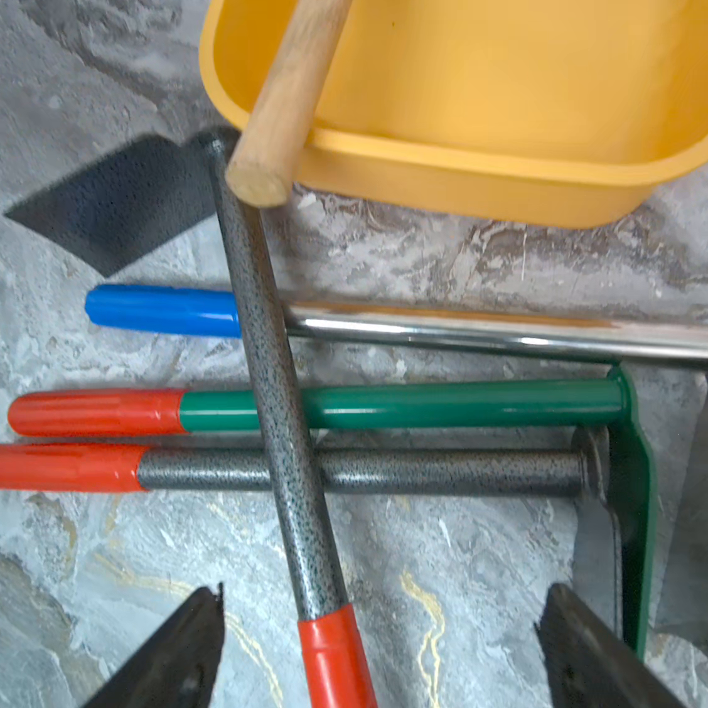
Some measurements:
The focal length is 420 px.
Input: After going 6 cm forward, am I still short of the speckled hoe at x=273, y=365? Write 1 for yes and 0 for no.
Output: 1
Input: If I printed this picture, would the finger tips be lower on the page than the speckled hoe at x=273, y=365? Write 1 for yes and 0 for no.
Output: 1
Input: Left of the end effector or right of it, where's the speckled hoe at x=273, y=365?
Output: left
